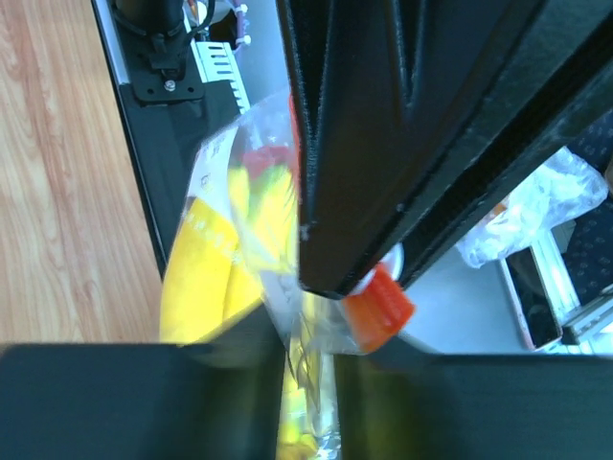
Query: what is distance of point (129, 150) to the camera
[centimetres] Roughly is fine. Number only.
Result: 36
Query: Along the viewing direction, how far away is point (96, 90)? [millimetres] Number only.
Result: 357
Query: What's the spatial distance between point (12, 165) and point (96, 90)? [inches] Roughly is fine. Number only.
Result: 4
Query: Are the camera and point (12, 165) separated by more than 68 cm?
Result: no
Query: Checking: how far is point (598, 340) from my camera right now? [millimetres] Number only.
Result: 581
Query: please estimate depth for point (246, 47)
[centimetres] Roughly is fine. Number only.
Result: 44
